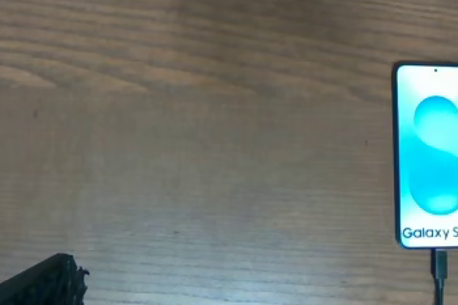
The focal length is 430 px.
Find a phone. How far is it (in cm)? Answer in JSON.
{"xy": [435, 85], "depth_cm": 36.9}
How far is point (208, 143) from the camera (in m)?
0.346
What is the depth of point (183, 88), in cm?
34.8
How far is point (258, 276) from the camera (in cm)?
34.0
